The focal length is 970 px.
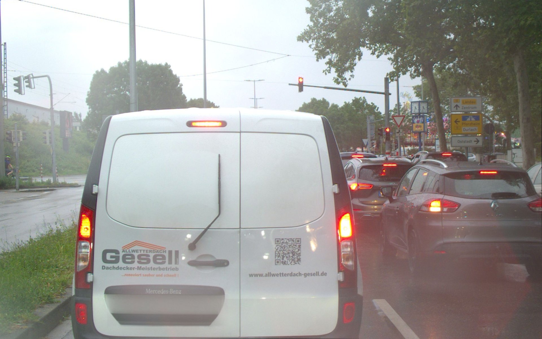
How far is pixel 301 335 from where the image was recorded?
18.0ft

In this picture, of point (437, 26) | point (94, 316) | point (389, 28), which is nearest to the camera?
point (94, 316)

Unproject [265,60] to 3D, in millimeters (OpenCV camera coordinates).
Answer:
(-21, -596, 5477)

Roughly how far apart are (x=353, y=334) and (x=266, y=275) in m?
0.61

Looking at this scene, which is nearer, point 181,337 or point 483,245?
point 181,337

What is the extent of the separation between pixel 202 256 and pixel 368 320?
1.02 meters

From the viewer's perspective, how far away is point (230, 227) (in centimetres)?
548

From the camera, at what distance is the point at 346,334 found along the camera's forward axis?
18.1ft

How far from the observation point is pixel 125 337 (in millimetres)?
5483

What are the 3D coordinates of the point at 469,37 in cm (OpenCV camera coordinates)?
(794, -505, 3841)

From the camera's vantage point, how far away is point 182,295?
5461 millimetres

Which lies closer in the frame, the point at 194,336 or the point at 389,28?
the point at 194,336

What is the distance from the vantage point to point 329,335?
5.51 metres

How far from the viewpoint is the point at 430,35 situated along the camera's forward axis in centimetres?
3519

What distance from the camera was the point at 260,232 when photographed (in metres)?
5.47

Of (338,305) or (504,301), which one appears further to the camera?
(504,301)

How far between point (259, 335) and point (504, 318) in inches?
256

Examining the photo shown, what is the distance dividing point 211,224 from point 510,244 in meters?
6.66

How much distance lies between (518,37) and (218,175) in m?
25.1

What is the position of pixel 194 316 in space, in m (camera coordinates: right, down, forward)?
(-0.42, 0.84, 5.44)

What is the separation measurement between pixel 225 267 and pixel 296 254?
41cm

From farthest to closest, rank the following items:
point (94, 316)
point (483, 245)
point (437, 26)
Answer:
point (437, 26) → point (483, 245) → point (94, 316)

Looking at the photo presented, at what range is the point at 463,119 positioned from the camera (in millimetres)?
43509
